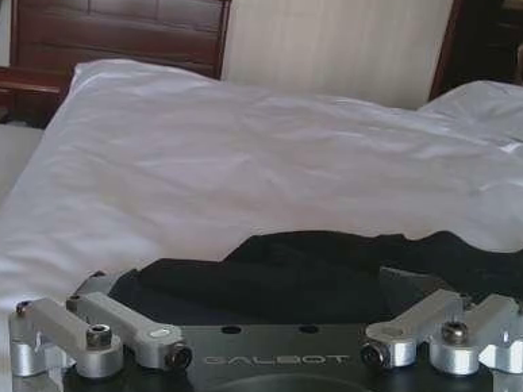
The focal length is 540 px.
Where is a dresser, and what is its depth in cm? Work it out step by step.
Pixel: (76, 15)
Edge pixels: (13, 15), (226, 29)
Size in the image = √((226 - 13)² + (29 - 15)²) = 213 px
Physical size ≈ 113.5 cm
Depth = focal length × physical size / size in the image = 540 × 113.5 / 213 = 287.7 cm
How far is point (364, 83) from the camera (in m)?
3.681
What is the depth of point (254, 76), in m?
3.564
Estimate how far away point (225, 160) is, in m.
0.785
